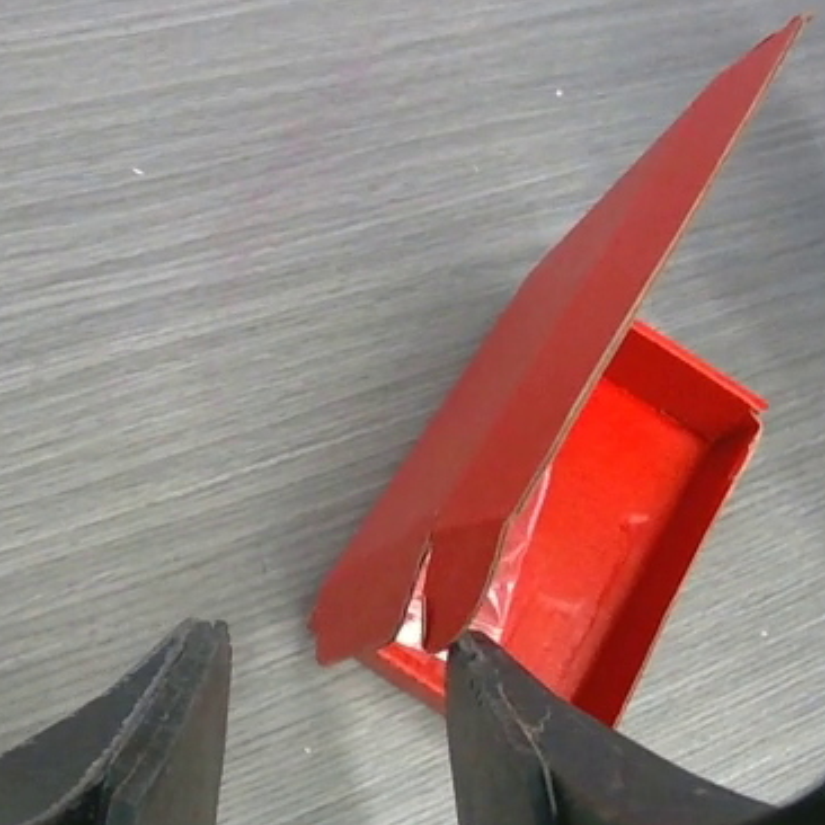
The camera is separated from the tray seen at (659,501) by 27.3 cm.
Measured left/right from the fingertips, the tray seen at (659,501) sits 9.8 cm right.
